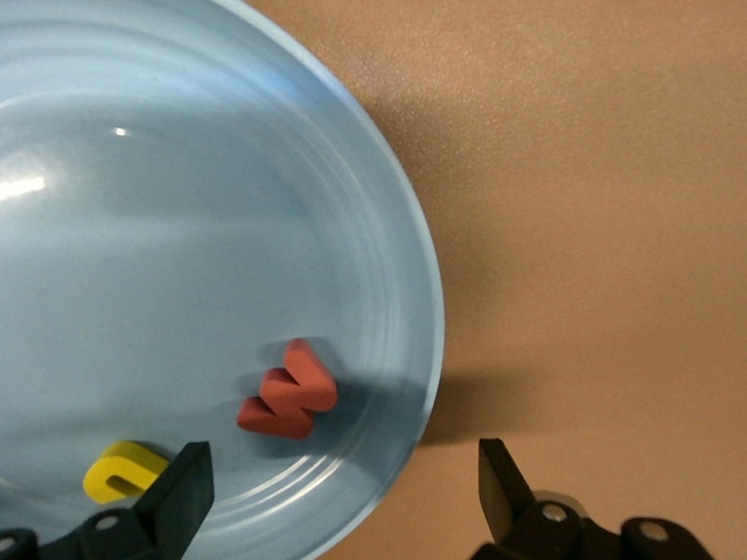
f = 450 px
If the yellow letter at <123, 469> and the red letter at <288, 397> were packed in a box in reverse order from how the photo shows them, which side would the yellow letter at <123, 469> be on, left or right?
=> right
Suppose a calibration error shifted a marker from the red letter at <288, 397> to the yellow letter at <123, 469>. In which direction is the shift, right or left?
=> left
